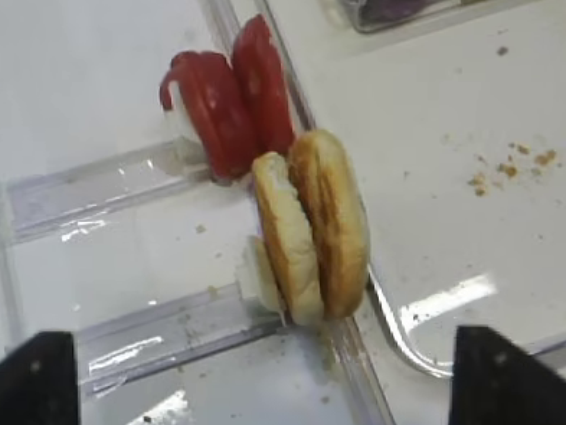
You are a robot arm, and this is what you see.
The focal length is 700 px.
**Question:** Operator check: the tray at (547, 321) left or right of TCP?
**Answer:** right

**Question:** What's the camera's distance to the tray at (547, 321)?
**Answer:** 0.380 m

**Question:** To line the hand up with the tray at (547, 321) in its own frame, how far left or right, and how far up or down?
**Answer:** 0.156 m right / 0.122 m down

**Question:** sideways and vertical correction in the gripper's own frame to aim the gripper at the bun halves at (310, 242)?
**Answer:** 0.024 m right / 0.056 m down

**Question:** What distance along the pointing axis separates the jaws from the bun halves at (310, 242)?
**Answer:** 0.185 m

